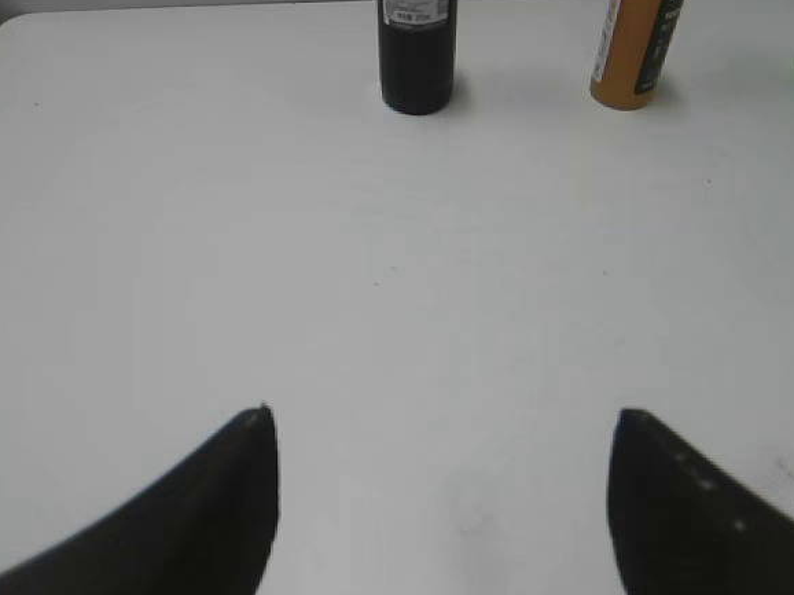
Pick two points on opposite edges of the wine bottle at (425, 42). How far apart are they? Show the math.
True size ≈ 6.0 cm
Opposite edges: (378, 42), (455, 42)
Apparent size = 455 − 378 = 77 px
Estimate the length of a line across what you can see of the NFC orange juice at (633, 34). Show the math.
True size ≈ 5.2 cm
Opposite edges: (605, 25), (669, 45)
Apparent size = √((669 − 605)² + (45 − 25)²) = 67 px
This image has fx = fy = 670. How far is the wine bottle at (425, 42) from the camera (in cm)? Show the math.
Distance = focal length × true size / apparent size = 670 × 6.0 / 77 = 52.2 cm
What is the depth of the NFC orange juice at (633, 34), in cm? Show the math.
Distance = focal length × true size / apparent size = 670 × 5.2 / 67 = 52.0 cm
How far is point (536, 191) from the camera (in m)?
0.510
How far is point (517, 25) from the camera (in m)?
0.663
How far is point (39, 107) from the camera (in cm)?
55.9
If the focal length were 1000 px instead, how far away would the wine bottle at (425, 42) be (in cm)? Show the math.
Distance = focal length × true size / apparent size = 1000 × 6.0 / 77 = 77.9 cm
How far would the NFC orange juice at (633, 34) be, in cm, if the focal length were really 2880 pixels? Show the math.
Distance = focal length × true size / apparent size = 2880 × 5.2 / 67 = 223.5 cm
